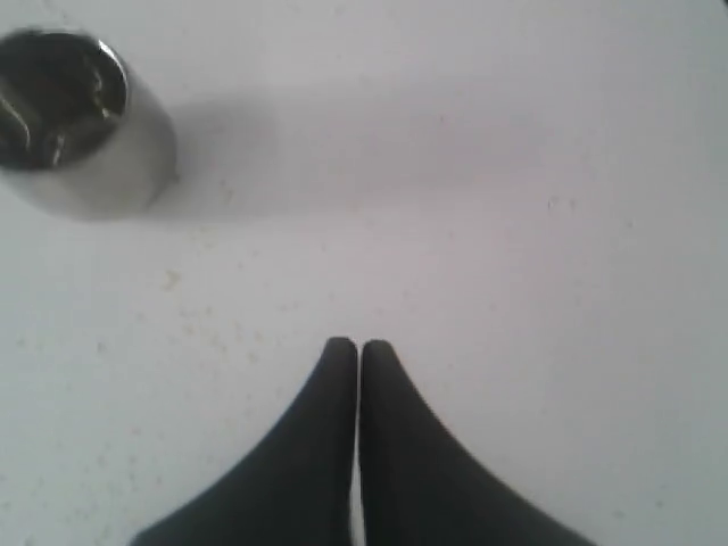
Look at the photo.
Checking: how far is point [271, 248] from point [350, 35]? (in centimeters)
~14.2 cm
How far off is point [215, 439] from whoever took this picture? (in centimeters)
~26.9 cm
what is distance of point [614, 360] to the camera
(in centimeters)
~28.9 cm
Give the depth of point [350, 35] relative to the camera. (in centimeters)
~34.1 cm
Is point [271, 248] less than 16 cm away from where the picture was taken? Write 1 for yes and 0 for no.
0
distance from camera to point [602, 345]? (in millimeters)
~291 mm
